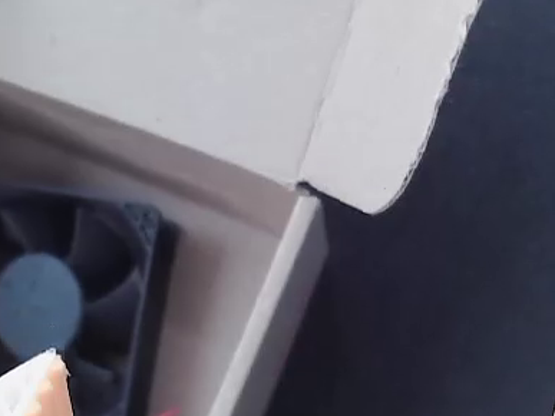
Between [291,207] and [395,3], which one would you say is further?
[291,207]

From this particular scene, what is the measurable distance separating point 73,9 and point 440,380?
19.7 cm

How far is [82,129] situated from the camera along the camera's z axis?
0.943 feet

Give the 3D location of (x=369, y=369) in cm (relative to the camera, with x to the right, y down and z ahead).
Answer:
(3.6, 6.4, 30.7)

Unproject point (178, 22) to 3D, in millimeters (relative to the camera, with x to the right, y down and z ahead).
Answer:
(-31, -58, 238)

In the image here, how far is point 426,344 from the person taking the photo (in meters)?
0.31

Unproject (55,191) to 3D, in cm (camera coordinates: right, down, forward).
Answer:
(-8.8, -0.7, 30.3)

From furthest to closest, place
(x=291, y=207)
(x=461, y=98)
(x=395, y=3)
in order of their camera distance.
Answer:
1. (x=461, y=98)
2. (x=291, y=207)
3. (x=395, y=3)

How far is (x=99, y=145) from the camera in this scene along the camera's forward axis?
0.31 meters

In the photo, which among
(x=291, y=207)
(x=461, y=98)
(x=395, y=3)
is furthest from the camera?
(x=461, y=98)

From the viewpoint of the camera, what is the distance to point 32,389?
120 mm

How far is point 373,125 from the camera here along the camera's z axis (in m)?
0.18

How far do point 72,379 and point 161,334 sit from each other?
42 millimetres

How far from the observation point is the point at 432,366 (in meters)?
0.30

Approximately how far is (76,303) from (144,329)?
0.093 feet

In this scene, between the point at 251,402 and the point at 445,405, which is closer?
the point at 251,402

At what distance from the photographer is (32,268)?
0.30m

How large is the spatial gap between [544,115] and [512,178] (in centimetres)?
3.3

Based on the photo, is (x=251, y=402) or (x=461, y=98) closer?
(x=251, y=402)

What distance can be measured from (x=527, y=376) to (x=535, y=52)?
0.14m

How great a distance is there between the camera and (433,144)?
324 millimetres

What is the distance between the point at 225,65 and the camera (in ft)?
0.78
